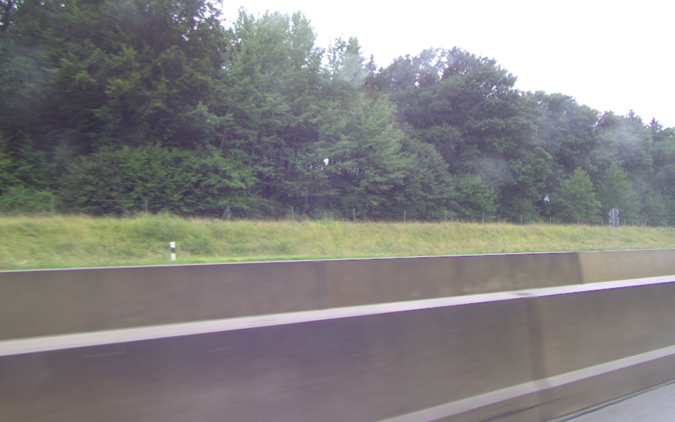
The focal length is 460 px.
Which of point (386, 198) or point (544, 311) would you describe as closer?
point (544, 311)

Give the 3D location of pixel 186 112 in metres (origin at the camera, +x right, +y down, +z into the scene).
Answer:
(-12.79, -8.00, 38.02)

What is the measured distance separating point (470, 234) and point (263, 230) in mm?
18550

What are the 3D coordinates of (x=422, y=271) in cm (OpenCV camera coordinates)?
(125, 88, 689)

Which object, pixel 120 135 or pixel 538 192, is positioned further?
pixel 538 192

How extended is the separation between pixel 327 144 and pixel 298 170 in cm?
439

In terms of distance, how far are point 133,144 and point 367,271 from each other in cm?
3734

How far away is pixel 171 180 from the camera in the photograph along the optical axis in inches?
1402

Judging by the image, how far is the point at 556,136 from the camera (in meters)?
76.7

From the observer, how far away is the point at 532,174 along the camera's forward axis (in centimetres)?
6295

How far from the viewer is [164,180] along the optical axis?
35729 millimetres

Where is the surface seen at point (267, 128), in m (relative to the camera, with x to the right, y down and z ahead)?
(-6.85, -7.66, 44.09)

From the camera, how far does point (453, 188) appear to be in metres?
56.9

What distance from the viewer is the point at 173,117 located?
153ft

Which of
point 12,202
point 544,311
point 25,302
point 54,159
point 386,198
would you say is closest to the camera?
point 544,311

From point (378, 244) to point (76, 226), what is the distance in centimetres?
1862

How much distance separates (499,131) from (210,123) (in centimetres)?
3990

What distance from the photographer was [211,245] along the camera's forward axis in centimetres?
2527

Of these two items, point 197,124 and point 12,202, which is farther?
point 197,124

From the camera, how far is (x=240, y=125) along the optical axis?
4224 centimetres

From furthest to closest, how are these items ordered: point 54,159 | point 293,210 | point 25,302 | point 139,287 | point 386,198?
point 386,198, point 293,210, point 54,159, point 139,287, point 25,302

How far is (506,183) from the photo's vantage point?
212 ft

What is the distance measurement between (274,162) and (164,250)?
32238 millimetres
